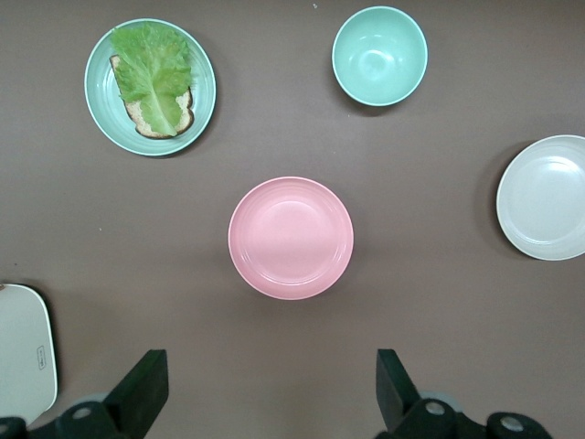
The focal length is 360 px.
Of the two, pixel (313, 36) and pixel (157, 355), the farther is pixel (313, 36).
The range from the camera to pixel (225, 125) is 56 cm.
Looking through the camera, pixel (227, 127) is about 56 cm away.
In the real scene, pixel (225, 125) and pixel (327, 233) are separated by 24 cm, point to point.
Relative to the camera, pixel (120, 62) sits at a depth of 53 cm.
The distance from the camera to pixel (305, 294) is 57 cm.
